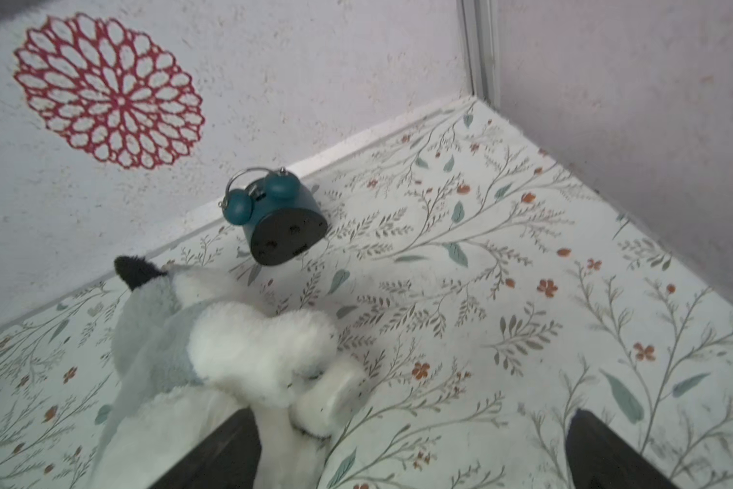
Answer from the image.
(1) Image-space vertical direction of the teal alarm clock at x=280, y=217 relative to the plush dog at x=234, y=353: up or down?
Solution: up
(2) Would carrying the plush dog at x=234, y=353 to the teal alarm clock at x=280, y=217 move it farther from the camera or closer to the camera?
Solution: farther
(3) If the goal is alignment with the teal alarm clock at x=280, y=217, is the correct sideways move for the gripper right or left?
Solution: left
(4) So in this frame, is the gripper off to the left or the right of the plush dog at x=234, y=353?
Solution: right
